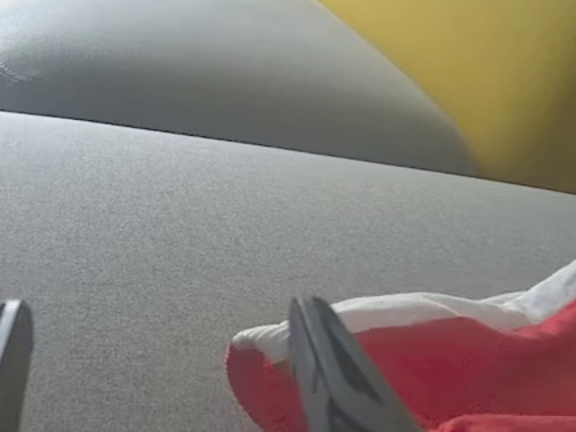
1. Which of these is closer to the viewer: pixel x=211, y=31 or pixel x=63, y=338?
Closer: pixel x=63, y=338
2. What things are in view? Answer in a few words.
Red and white cloth, grey sofa, grey cushion, yellow cushion, gripper fingers
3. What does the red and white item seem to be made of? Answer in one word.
Fabric
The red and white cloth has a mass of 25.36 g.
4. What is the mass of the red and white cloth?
The red and white cloth has a mass of 25.36 g.
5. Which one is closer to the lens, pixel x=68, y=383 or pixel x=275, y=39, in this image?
Pixel x=68, y=383, I think.
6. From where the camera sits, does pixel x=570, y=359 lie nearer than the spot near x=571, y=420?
No
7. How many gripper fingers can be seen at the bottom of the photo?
Two gripper fingers can be seen.
